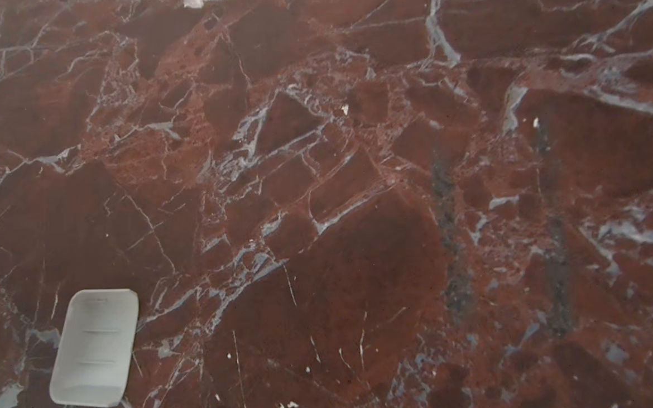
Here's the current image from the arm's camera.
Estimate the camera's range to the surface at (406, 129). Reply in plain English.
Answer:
The camera sees the surface at (406, 129) at a depth of 23 centimetres.
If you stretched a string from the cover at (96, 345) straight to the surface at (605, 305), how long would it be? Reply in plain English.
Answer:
distance from the cover at (96, 345) to the surface at (605, 305) is roughly 25 centimetres
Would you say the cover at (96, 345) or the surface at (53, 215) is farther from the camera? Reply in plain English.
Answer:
In terms of distance to the camera, between the cover at (96, 345) and the surface at (53, 215) the larger belongs to the surface at (53, 215).
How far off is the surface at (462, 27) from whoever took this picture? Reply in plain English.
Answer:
Along the camera's viewing axis, the surface at (462, 27) is 26 centimetres out.
